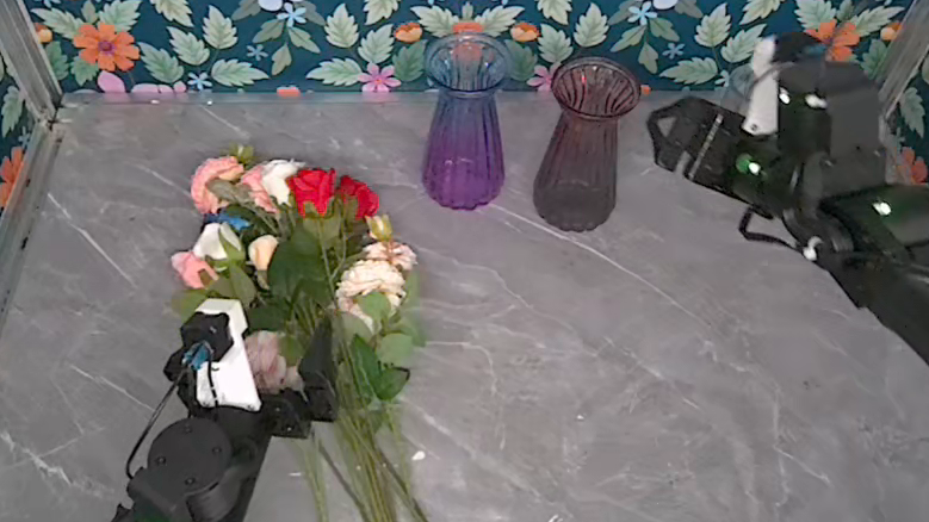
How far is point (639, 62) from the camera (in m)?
1.220
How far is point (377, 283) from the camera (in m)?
0.940
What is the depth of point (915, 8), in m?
1.132
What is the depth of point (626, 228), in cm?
108.7
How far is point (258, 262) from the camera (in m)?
0.982
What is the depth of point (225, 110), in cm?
122.0
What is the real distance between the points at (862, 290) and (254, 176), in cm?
65.5
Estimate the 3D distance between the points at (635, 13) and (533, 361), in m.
0.487
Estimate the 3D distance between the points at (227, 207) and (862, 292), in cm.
69.3
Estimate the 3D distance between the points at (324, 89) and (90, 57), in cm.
32.7
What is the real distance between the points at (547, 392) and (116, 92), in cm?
74.2
